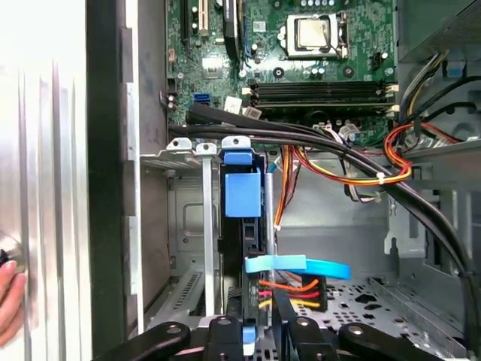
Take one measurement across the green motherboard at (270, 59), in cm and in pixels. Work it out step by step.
True size ≈ 24.3 cm
Edges: (168, 61), (394, 57)
Size in pixels = √((394 − 168)² + (61 − 57)²) = 226 px
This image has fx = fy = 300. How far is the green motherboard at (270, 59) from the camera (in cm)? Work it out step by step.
Depth = focal length × true size / size in pixels = 300 × 24.3 / 226 = 32.3 cm
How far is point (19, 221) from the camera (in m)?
0.338
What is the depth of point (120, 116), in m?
0.162
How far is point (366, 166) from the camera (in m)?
0.246
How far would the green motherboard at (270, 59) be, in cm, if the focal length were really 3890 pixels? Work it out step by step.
Depth = focal length × true size / size in pixels = 3890 × 24.3 / 226 = 418.3 cm
